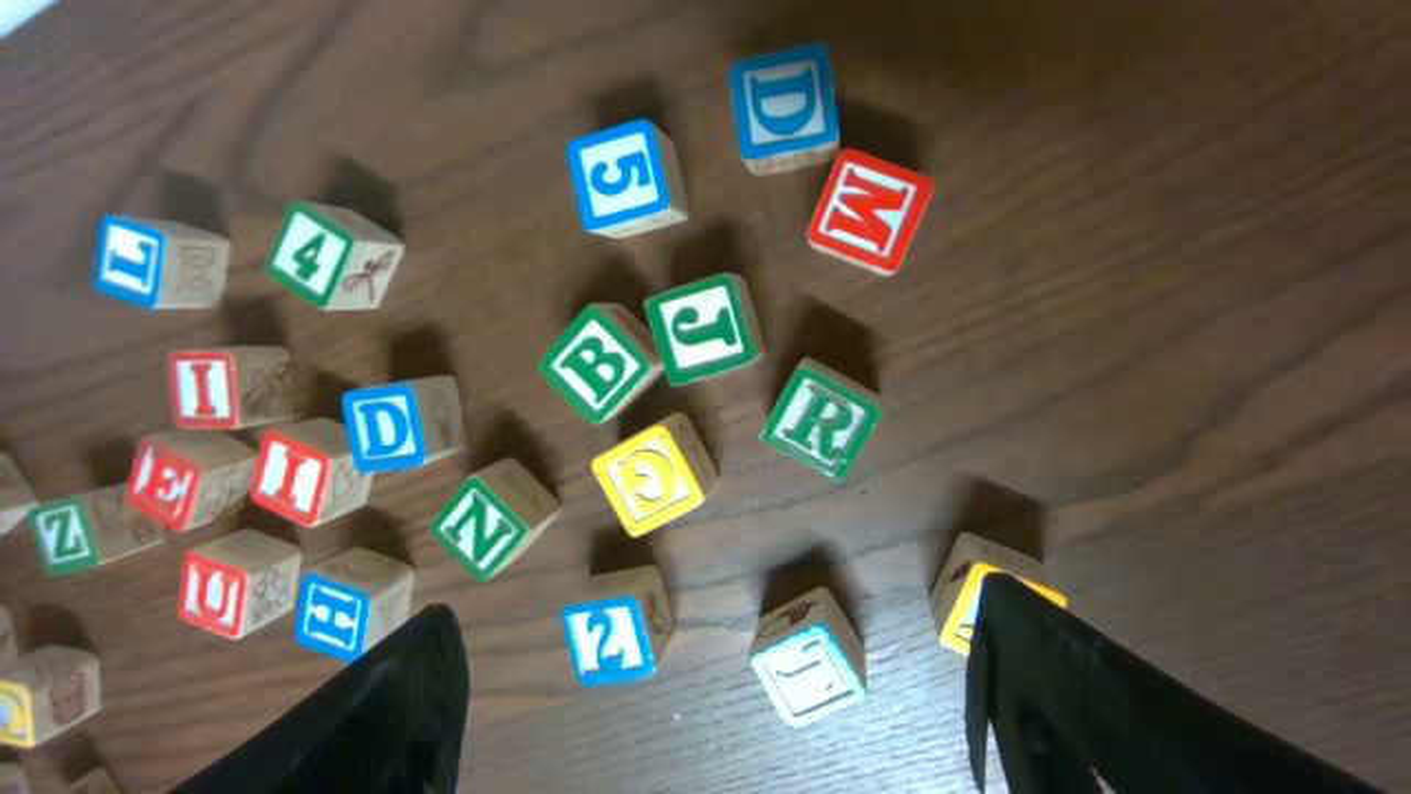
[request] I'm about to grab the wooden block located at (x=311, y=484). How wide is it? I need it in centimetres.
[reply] 3.8
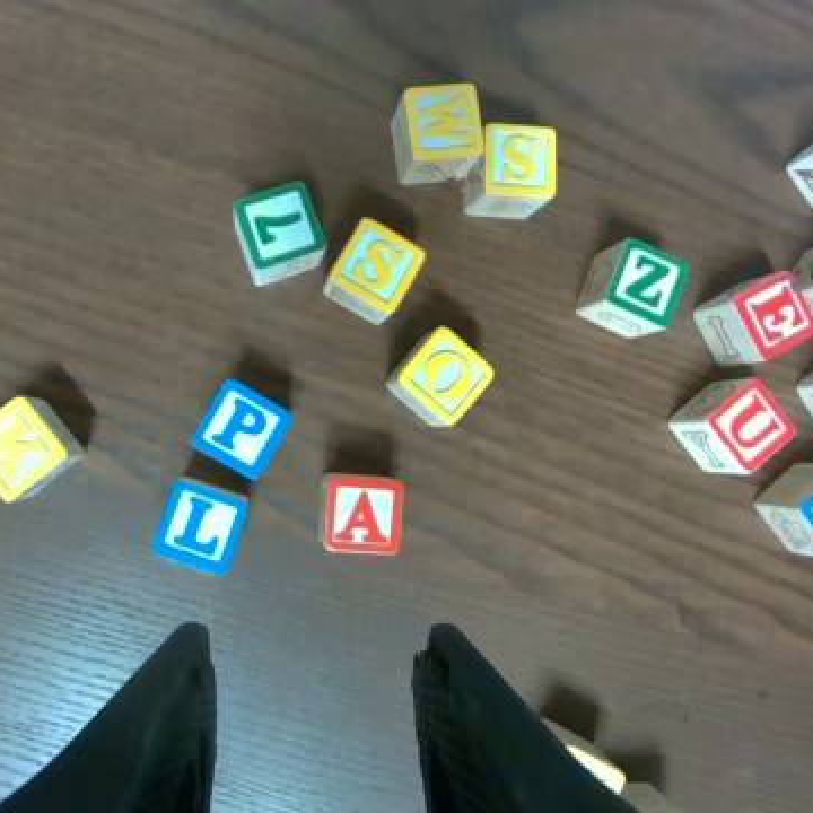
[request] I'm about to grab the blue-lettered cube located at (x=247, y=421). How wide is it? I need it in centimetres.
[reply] 3.1
